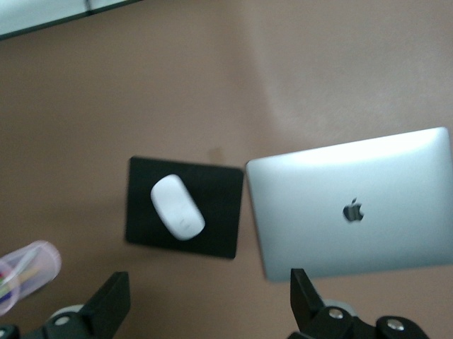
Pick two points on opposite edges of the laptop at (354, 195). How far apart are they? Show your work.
Physical span ≈ 21.0 cm
Opposite edges: (345, 143), (367, 271)
Span in the image = √((367 − 345)² + (271 − 143)²) = 130 px
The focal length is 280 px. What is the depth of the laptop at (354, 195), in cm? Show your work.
Depth = focal length × physical span / span in the image = 280 × 21.0 / 130 = 45.2 cm
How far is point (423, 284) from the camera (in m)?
0.432
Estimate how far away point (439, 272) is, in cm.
42.7
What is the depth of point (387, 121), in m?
0.419
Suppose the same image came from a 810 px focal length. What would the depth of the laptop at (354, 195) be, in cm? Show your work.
Depth = focal length × physical span / span in the image = 810 × 21.0 / 130 = 130.8 cm
